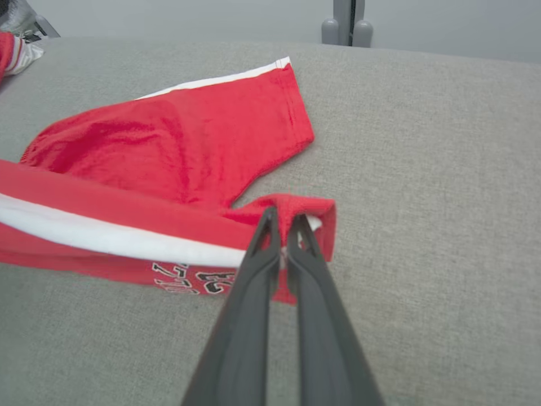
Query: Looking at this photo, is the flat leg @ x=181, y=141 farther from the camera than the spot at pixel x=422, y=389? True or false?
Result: True
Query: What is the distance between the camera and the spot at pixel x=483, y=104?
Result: Maybe 25.6 cm.
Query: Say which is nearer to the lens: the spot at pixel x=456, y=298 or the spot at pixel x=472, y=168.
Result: The spot at pixel x=456, y=298 is closer to the camera.
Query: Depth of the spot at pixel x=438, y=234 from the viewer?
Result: Somewhere near 20.3 cm.
